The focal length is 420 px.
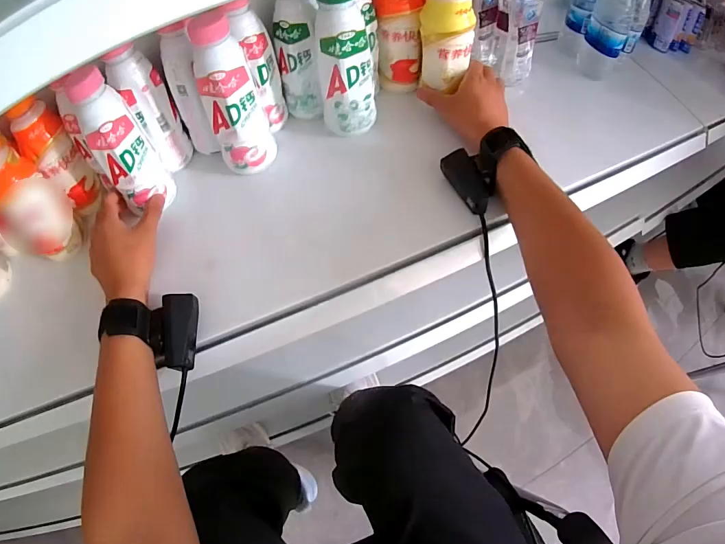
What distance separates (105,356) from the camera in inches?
12.26

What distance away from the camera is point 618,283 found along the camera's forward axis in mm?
272

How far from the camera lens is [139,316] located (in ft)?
1.110

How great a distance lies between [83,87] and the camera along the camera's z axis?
30.8 centimetres

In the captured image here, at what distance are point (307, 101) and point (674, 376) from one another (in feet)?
1.585

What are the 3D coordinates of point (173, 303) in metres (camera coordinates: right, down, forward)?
(-0.173, 0.029, 0.361)

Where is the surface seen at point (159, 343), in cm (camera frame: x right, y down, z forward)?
(-18.3, 6.6, 34.8)

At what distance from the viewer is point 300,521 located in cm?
90.9

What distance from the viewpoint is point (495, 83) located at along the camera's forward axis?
473 millimetres

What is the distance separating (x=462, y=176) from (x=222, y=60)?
0.272m

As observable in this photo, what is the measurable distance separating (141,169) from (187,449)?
1.489 ft

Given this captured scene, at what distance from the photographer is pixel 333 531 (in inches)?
35.43

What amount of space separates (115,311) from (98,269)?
0.312 ft

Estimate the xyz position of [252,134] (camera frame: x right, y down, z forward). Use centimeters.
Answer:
(-11.7, -14.9, 42.9)

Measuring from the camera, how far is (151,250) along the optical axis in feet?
1.304

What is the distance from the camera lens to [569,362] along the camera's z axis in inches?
11.25
